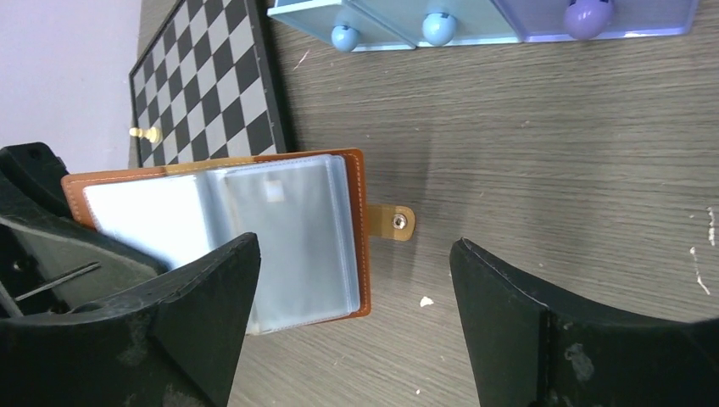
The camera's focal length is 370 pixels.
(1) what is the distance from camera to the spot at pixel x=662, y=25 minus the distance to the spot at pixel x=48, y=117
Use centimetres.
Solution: -41.2cm
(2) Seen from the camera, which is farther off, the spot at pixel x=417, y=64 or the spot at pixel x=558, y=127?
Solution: The spot at pixel x=417, y=64
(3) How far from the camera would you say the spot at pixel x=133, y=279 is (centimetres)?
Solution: 18.4cm
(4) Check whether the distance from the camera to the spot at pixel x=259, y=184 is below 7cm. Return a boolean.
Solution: False
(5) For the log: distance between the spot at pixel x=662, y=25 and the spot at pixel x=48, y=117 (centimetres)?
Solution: 76.1cm
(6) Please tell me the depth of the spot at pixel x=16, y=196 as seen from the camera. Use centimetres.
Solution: 18.6cm
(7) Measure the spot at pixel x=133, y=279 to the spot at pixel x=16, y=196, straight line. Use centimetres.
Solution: 7.5cm
